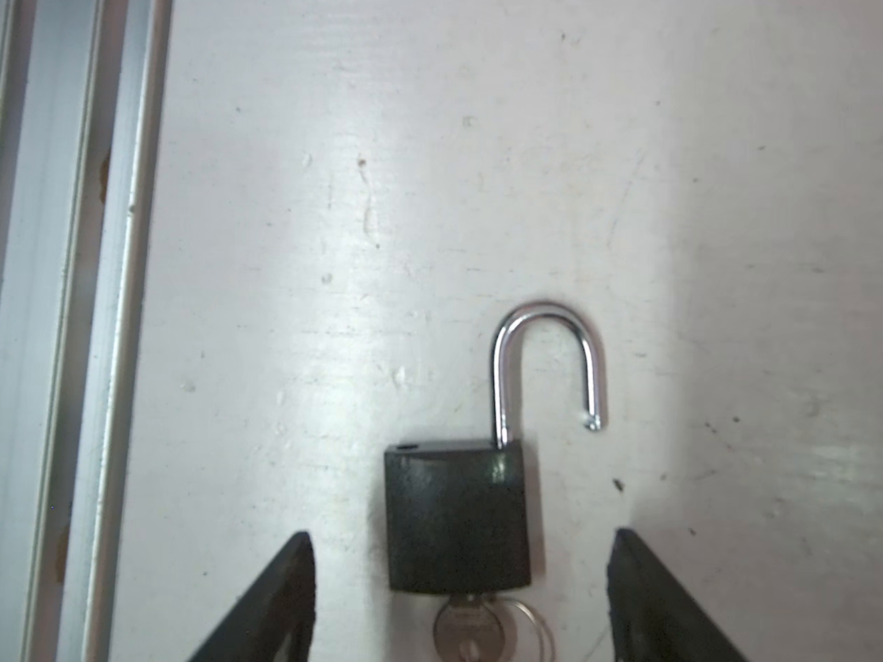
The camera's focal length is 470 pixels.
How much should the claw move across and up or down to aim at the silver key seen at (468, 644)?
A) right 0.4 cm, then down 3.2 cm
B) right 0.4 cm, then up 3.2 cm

A) right 0.4 cm, then down 3.2 cm

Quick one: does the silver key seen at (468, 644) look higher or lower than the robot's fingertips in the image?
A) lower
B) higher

A) lower

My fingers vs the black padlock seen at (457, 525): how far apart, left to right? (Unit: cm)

right 0.2 cm

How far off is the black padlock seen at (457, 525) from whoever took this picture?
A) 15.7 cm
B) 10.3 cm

B) 10.3 cm

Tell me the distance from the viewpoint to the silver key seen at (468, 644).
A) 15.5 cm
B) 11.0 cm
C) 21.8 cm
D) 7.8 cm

B) 11.0 cm

